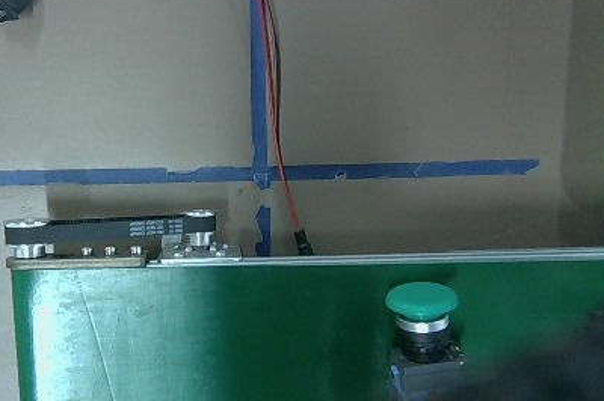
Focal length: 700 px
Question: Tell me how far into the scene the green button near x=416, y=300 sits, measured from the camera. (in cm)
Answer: About 39.6 centimeters.

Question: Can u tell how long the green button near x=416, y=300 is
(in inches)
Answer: About 1.6 inches.

